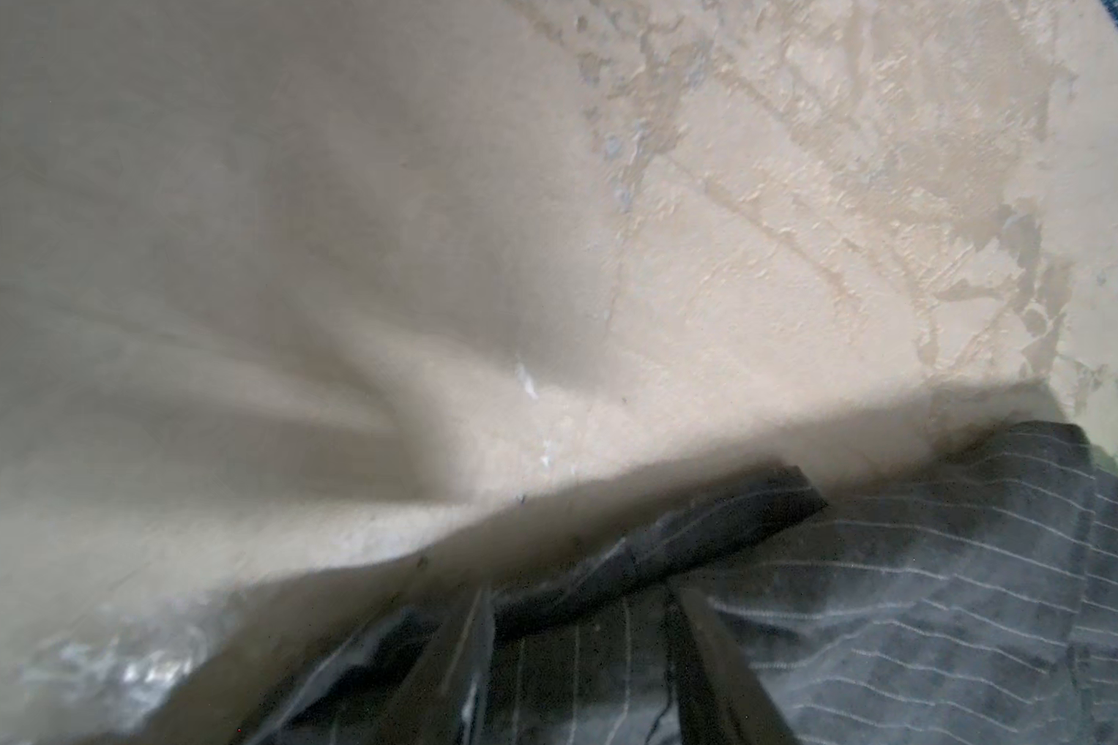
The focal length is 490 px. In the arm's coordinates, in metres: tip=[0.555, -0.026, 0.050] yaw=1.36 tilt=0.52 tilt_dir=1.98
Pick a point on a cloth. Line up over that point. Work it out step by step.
Cloth: pixel (973, 620)
Going straight down, the gripper lands at: (525, 539)
Error right in the image: about 0.148 m
Error up in the image: about -0.050 m
Image right, in the arm's axes = (cos(yaw), sin(yaw)) = (cos(1.36), sin(1.36)) = (0.209, 0.978)
Image up, in the arm's axes = (-sin(yaw), cos(yaw)) = (-0.978, 0.209)
Move = error right * image right + error up * image up = 0.148 * (0.209, 0.978) + (-0.050) * (-0.978, 0.209) = (0.080, 0.134) m
Target = tip + move = (0.555, -0.026) + (0.080, 0.134) = (0.635, 0.108) m
Distance to move = sqrt(0.080^2 + 0.134^2) = 0.156 m
Lined up already (within 0.02 m)? 0.156 >= 0.02, so no
